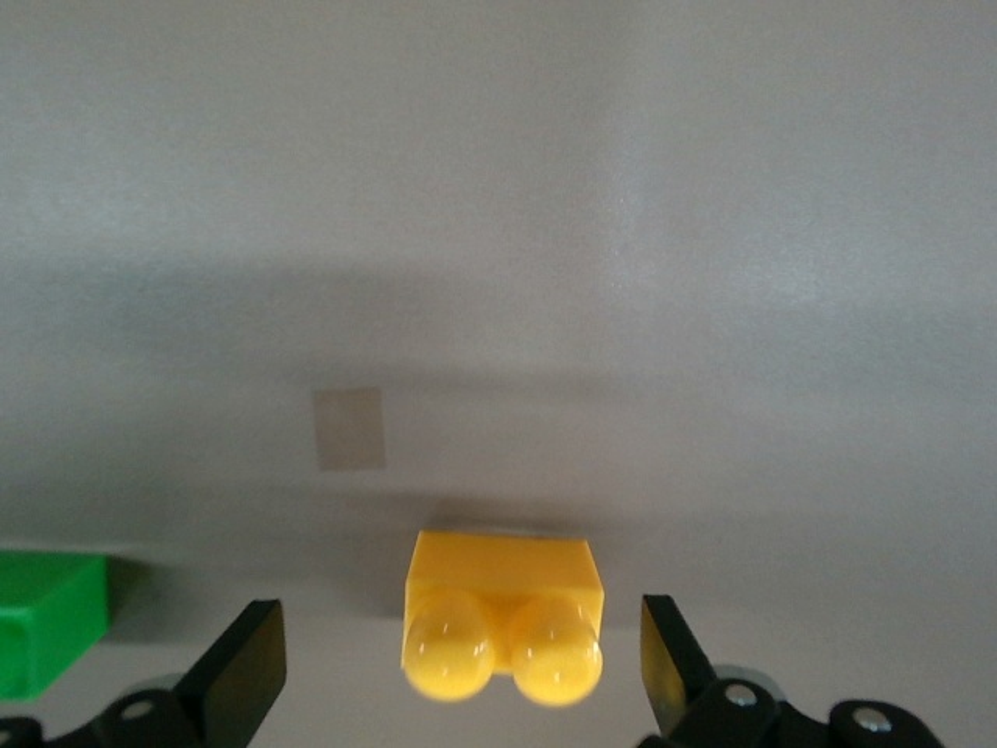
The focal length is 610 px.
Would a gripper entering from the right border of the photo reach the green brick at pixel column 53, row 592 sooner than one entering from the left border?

no

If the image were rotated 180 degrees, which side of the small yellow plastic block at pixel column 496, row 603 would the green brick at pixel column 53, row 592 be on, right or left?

right

